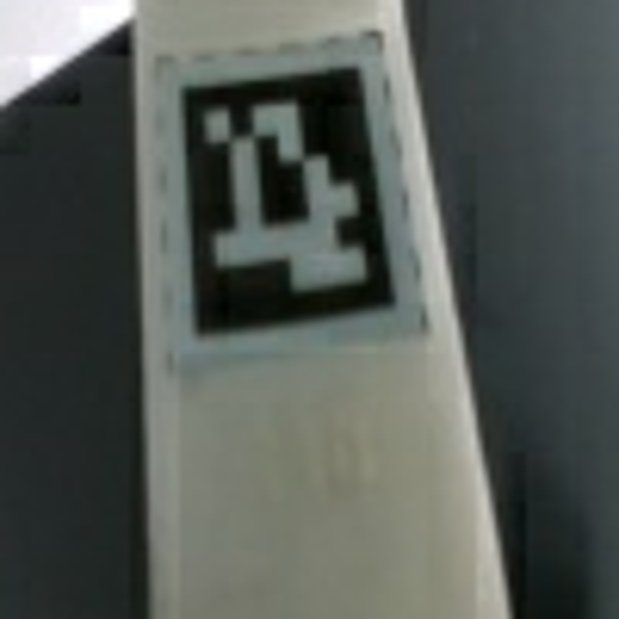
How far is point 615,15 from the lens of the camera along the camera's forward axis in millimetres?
311

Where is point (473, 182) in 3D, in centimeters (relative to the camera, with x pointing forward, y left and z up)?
(32.7, -5.5, 2.4)

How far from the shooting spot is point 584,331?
1.235 feet

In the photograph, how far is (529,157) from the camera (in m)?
0.329

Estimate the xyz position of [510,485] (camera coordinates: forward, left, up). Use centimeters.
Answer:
(40.9, -8.4, -4.1)

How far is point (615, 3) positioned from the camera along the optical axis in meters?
0.309

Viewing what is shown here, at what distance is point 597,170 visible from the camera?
13.38 inches

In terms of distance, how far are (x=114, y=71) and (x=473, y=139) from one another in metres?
0.118

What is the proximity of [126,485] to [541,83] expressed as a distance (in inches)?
6.41

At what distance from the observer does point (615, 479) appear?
1.398 ft

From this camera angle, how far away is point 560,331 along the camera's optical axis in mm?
373

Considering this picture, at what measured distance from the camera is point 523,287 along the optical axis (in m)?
0.356

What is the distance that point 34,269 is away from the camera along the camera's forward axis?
11.65 inches

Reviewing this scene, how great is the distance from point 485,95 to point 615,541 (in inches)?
7.39

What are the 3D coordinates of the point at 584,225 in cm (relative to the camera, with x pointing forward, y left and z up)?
(35.0, -9.8, 1.7)
